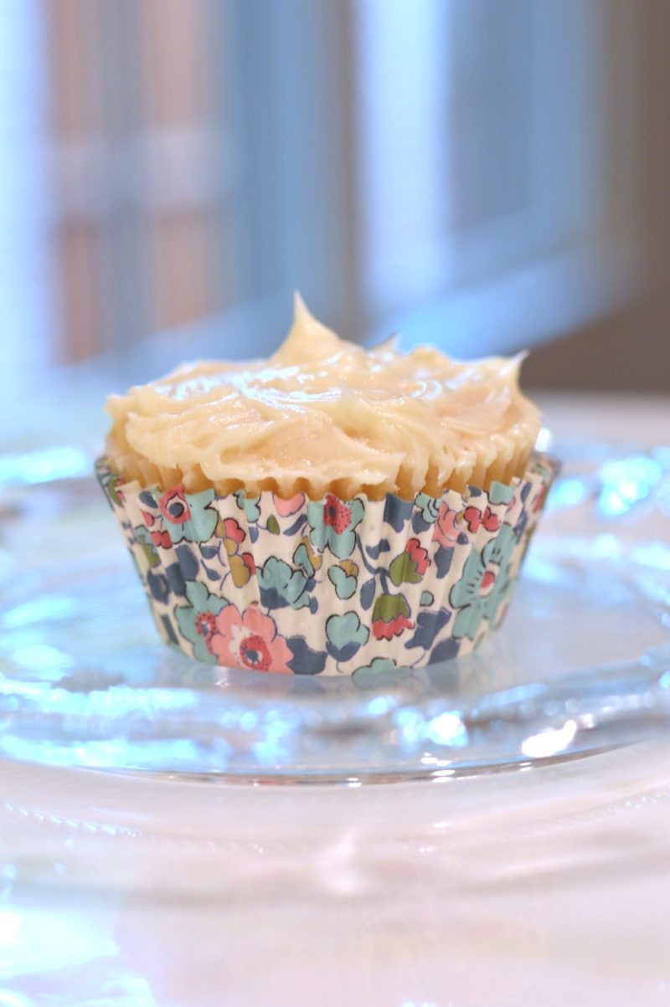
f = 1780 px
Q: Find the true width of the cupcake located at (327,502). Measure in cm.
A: Looks like 6.6 cm.
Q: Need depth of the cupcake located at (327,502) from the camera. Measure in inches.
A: I'd estimate 10.4 in.
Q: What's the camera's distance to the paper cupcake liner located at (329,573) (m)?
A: 0.269 m.
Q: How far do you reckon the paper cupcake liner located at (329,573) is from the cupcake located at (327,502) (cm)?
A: Around 1.2 cm, point to point.
